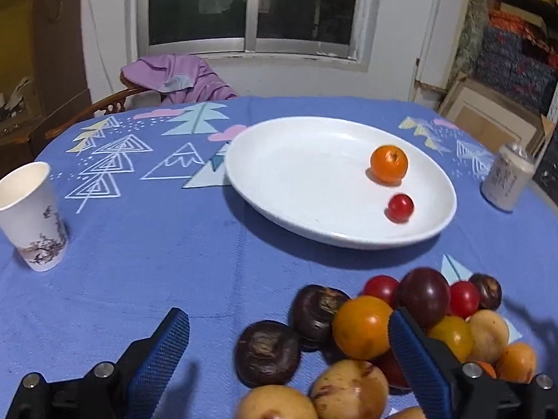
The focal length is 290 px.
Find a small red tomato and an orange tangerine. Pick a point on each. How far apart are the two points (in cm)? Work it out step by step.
Small red tomato: at (400, 206), depth: about 26.0 cm
Orange tangerine: at (388, 162), depth: about 31.2 cm
Offset in the image plane: about 5.9 cm
Depth offset = 31.2 - 26.0 = 5.2 cm
Total distance = sqrt(offset in the image plane^2 + depth offset^2) = sqrt(5.9^2 + 5.2^2) = 7.9 cm
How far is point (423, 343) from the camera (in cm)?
8.2
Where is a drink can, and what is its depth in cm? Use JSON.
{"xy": [507, 182], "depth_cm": 30.4}
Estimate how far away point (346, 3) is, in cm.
107.0
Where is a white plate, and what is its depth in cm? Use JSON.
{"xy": [292, 173], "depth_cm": 32.1}
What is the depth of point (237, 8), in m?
1.04
